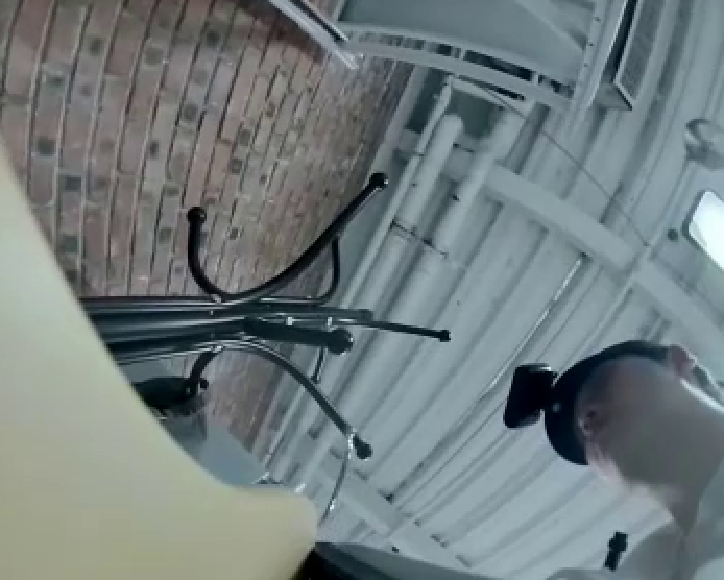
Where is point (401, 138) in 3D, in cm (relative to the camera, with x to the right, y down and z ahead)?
(20.8, -72.9, 159.2)

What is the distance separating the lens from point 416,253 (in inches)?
57.06

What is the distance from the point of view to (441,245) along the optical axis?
1.365m

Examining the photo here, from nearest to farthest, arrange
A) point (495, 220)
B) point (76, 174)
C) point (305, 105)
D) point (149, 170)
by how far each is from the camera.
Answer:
point (76, 174) < point (149, 170) < point (305, 105) < point (495, 220)

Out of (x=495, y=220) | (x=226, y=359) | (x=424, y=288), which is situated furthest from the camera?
(x=495, y=220)

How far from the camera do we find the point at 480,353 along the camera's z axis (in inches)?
67.33

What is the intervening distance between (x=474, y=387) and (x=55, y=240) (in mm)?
1874

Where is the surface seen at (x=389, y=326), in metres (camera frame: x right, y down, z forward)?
(0.045, 0.059, 0.532)

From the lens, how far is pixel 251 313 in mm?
317

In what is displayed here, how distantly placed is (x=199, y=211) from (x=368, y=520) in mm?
2166

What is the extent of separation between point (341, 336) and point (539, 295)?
5.289 feet

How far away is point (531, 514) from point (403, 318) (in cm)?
145.7

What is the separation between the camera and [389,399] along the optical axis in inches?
75.46

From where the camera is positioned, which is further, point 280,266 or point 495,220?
point 495,220

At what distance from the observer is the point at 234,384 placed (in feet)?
4.351

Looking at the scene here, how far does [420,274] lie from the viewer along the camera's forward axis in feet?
4.582

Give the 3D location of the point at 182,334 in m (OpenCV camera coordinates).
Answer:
(-0.155, 0.033, 0.246)

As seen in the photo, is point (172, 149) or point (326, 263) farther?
point (326, 263)

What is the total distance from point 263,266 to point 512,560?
2339 millimetres

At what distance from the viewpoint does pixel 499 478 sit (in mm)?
1654

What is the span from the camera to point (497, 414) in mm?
1663

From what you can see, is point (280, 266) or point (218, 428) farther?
point (280, 266)

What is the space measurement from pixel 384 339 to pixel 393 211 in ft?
1.813
